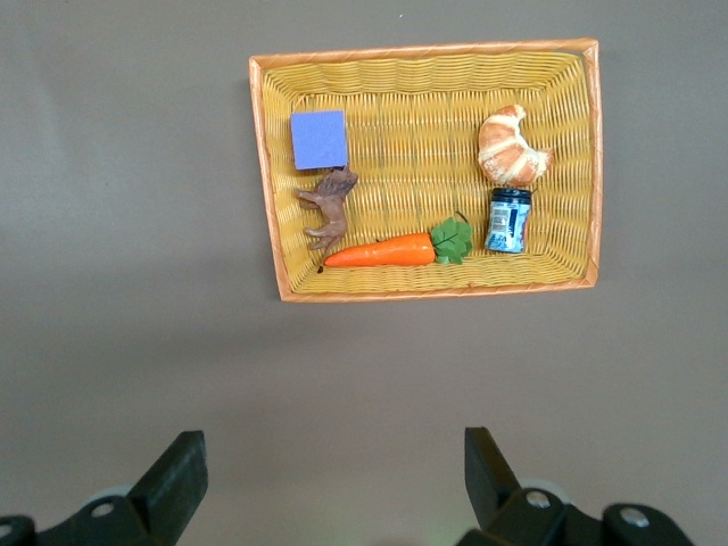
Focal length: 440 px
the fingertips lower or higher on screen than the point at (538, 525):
higher
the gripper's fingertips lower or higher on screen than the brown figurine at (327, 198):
lower
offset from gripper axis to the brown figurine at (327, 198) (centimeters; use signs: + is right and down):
[-3.5, -10.9]
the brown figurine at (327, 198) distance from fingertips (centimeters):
41.7
